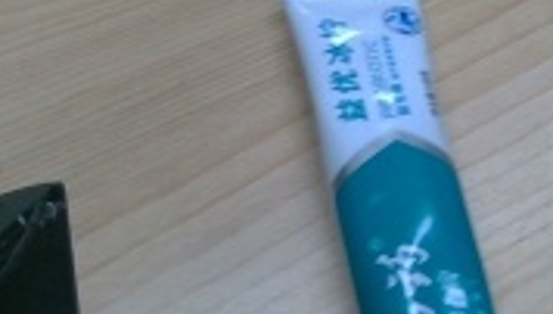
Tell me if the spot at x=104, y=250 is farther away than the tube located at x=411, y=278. Yes
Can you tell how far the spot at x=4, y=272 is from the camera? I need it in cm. About 7.3 centimeters
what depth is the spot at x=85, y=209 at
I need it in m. About 0.197 meters
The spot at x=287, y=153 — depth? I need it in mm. About 201 millimeters
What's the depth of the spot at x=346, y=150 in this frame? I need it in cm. About 18.0 centimeters
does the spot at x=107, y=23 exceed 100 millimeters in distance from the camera Yes
